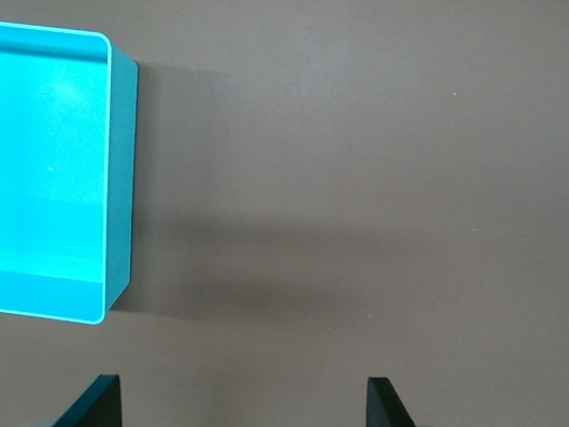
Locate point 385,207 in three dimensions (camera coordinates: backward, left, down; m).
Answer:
(-0.552, -0.132, -0.008)

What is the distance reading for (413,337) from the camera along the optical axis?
1.924 feet

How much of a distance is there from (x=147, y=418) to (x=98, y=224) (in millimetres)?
307

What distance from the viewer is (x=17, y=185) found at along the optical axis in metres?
0.551

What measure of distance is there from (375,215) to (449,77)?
0.628 ft

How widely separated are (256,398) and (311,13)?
1.740 feet

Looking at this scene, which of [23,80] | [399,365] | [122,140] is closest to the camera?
[122,140]

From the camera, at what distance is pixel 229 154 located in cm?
54.2

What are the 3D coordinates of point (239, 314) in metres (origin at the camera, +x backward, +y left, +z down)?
(-0.583, 0.064, 0.143)

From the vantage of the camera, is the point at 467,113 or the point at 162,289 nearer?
the point at 467,113

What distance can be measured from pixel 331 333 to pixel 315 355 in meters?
0.040

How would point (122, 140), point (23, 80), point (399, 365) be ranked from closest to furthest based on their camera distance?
point (122, 140) < point (23, 80) < point (399, 365)

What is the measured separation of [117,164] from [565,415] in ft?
2.330

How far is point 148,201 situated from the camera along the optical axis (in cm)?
55.4

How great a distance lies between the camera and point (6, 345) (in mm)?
597

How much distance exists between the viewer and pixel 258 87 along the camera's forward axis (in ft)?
1.725

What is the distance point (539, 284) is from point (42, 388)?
73.5 cm

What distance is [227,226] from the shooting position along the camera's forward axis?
0.559 metres

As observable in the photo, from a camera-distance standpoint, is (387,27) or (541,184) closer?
(387,27)

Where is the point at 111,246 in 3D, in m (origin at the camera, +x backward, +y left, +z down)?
(-0.487, 0.206, 0.040)

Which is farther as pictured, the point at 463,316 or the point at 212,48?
the point at 463,316

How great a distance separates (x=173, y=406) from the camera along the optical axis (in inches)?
24.08

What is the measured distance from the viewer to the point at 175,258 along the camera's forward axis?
0.568m
